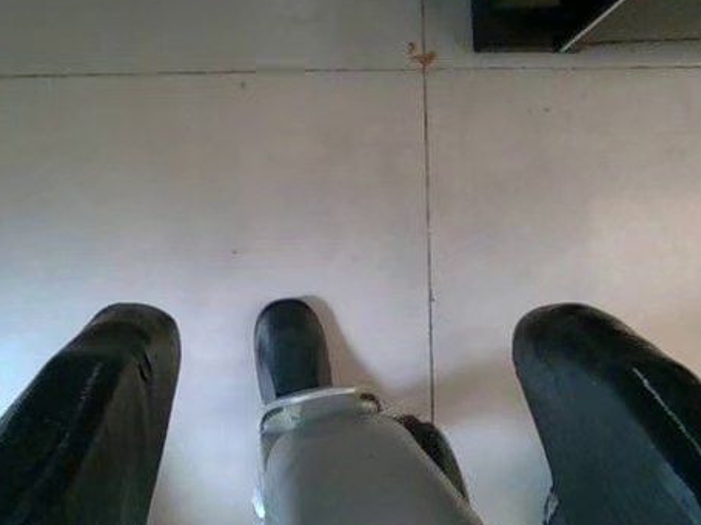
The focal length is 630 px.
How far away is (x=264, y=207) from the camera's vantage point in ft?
2.020

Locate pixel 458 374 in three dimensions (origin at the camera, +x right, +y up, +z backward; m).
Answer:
(0.108, -0.114, -0.636)

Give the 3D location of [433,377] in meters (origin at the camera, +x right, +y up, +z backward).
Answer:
(0.083, -0.117, -0.633)

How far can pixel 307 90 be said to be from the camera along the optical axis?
24.39 inches

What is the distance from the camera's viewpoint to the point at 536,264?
0.645 m

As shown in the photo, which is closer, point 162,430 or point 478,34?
point 162,430

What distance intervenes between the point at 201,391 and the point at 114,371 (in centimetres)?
56.3

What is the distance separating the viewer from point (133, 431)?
76mm

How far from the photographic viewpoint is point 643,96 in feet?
2.159

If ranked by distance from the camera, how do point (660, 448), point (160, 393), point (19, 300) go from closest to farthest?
point (660, 448) → point (160, 393) → point (19, 300)

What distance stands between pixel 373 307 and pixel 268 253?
0.117m

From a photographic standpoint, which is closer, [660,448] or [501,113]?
[660,448]

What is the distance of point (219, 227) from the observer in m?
0.611

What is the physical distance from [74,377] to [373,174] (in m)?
0.570

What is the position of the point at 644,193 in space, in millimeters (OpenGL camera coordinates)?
(298, 70, -658)

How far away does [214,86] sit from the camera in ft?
1.994

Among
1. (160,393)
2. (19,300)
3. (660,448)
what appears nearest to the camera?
(660,448)

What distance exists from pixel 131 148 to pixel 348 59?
0.751 ft

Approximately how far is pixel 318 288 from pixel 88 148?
10.25 inches

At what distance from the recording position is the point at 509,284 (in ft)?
2.105

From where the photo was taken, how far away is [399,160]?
0.631 meters

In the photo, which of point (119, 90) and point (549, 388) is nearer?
point (549, 388)

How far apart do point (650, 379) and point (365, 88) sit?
0.582 metres
